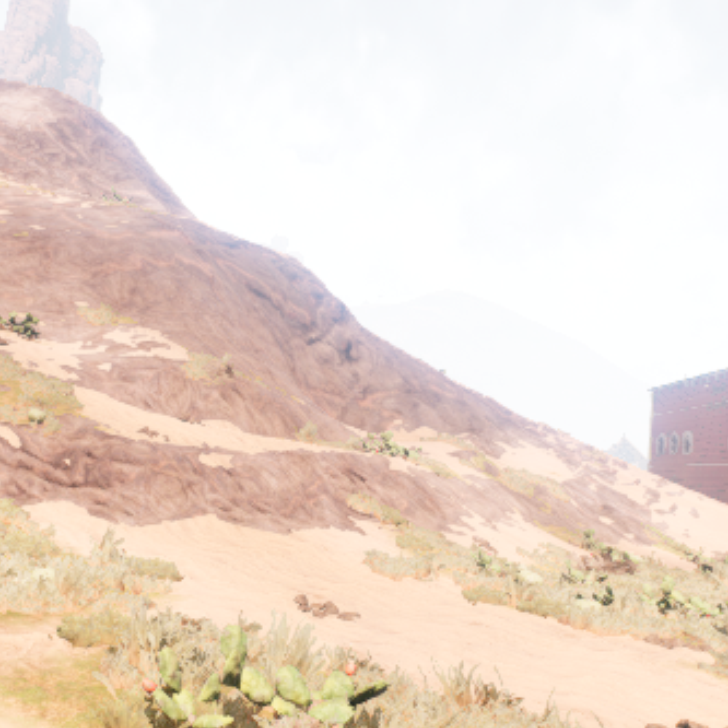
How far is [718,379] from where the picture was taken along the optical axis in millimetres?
49498

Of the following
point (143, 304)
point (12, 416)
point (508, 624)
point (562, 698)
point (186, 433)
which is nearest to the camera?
point (562, 698)

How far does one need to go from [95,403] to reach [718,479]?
4596 centimetres

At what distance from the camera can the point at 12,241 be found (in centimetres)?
1759

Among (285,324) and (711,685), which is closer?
(711,685)

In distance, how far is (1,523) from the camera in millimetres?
7024

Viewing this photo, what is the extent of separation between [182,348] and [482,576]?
29.8 feet

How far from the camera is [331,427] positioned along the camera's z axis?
17.8 m

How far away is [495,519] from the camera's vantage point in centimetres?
1556

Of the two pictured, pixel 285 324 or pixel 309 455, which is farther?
pixel 285 324

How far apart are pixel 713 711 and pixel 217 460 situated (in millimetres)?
7314

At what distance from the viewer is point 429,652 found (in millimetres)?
5523

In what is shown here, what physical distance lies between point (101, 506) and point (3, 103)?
3406 centimetres

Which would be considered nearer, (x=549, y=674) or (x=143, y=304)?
(x=549, y=674)

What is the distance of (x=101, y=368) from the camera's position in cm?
1295

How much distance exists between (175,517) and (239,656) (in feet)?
20.5

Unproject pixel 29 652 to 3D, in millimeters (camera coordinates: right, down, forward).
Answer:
(-2007, 1724, 3930)

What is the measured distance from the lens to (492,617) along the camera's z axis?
24.6ft

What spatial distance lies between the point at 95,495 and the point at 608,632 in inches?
238

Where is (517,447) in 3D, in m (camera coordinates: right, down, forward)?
(5.61, 3.20, 27.58)

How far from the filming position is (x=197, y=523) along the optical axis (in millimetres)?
8953

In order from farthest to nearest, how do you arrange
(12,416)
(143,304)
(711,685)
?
(143,304)
(12,416)
(711,685)

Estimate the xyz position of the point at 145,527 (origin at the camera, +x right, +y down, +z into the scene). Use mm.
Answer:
(-2723, 2021, 8293)
